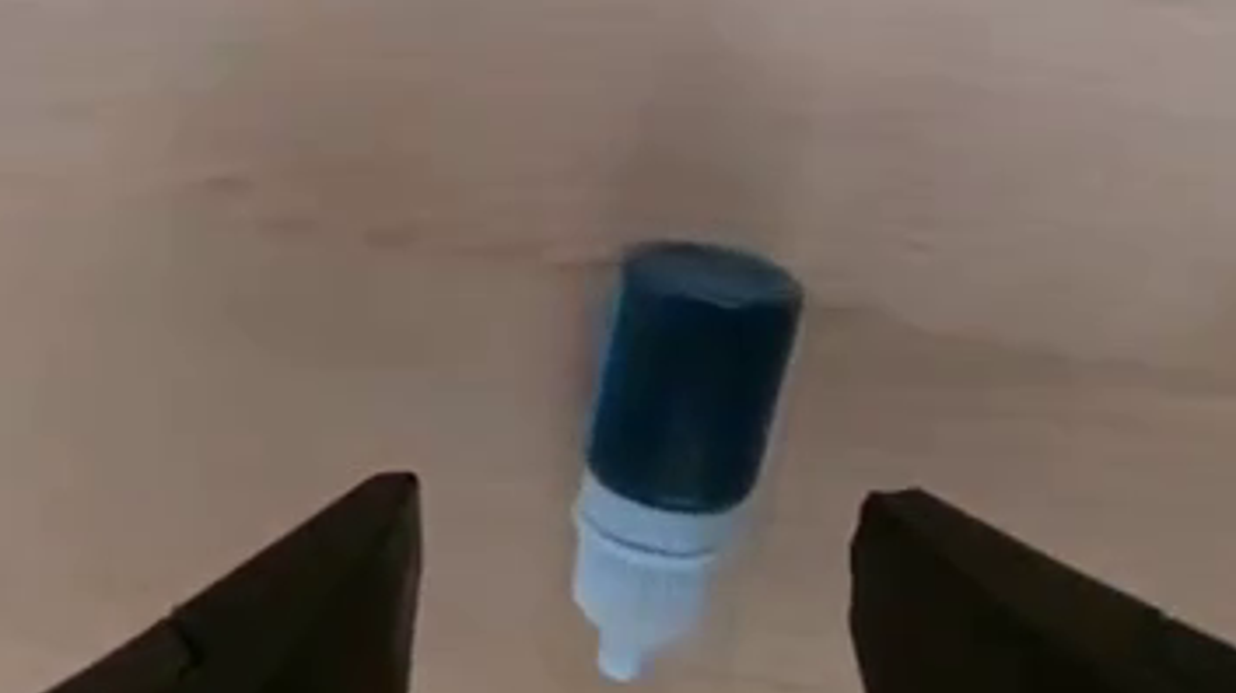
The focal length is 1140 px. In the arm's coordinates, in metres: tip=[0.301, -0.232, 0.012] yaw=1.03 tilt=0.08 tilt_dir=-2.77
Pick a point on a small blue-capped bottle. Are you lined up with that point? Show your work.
Small blue-capped bottle: at (674, 446)
Where the gripper would land: (641, 471)
Gap right in the image ≈ 0.003 m
Gap up in the image ≈ 0.003 m
Image right, in the arm's axes = (cos(yaw), sin(yaw)) = (cos(1.03), sin(1.03)) = (0.515, 0.857)
Image up, in the arm's axes = (-sin(yaw), cos(yaw)) = (-0.857, 0.515)
Move = gap right × image right + gap up × image up = 0.003 × (0.515, 0.857) + 0.003 × (-0.857, 0.515) = (-0.001, 0.004) m
New position = tip + move = (0.301, -0.232) + (-0.001, 0.004) = (0.300, -0.228) m
Length of the move = √((-0.001)² + 0.004²) = 0.004 m
Lined up (within 0.02 m)? 0.004 < 0.02, so yes
